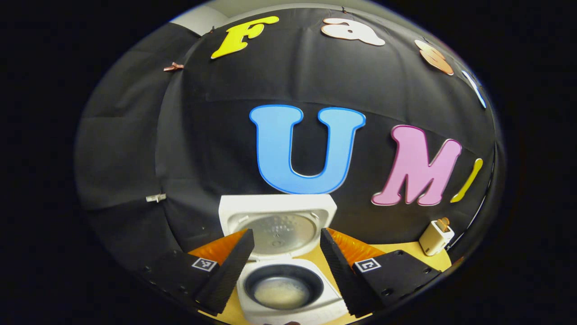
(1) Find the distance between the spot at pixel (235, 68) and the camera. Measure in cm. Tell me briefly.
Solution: Looks like 36.6 cm.
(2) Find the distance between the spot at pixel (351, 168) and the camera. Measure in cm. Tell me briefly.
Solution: Looks like 40.0 cm.
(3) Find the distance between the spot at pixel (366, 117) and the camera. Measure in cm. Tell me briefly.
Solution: Looks like 33.8 cm.
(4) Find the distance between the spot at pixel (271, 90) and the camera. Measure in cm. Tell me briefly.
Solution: Looks like 37.4 cm.
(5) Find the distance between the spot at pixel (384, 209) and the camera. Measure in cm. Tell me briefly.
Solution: Looks like 42.0 cm.
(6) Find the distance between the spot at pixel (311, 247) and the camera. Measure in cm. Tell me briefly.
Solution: Looks like 33.0 cm.
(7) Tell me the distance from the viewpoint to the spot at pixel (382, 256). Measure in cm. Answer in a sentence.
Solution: It's 6.2 cm away.
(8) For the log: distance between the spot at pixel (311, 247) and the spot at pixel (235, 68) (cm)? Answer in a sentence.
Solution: My estimate is 67.4 cm.
